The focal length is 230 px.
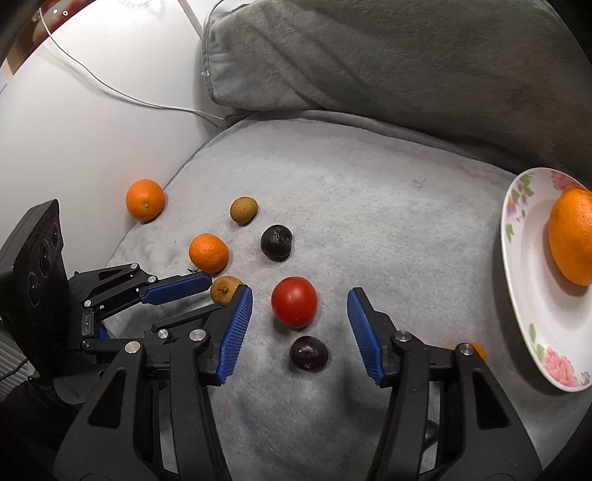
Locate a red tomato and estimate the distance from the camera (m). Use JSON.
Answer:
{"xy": [293, 302], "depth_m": 0.132}

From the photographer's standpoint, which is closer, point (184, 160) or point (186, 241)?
point (186, 241)

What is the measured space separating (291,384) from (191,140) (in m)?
0.400

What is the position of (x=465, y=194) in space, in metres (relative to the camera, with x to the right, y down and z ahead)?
(0.141, -0.033, 0.153)

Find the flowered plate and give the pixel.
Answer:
(518, 259)

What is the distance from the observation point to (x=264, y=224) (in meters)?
0.210

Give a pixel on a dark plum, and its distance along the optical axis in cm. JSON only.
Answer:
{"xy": [309, 353], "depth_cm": 11.8}

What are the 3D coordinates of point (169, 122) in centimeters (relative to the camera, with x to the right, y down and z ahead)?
(-21.8, -18.8, 30.9)

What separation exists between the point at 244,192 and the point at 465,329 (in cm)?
24.2

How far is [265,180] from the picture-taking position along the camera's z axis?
0.244 metres

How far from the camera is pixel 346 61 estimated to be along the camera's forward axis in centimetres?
17.9

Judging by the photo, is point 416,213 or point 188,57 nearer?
point 416,213

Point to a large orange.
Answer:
(573,236)

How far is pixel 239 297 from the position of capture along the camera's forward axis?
0.105 m

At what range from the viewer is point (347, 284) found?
0.152m

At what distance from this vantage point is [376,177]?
19.5 cm

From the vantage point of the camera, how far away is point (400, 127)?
0.218m

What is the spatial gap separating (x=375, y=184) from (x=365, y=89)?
0.109 m

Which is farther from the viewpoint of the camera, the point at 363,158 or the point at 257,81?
the point at 257,81

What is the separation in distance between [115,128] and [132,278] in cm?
26.4

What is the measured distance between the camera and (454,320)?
110mm

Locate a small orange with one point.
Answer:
[480, 350]
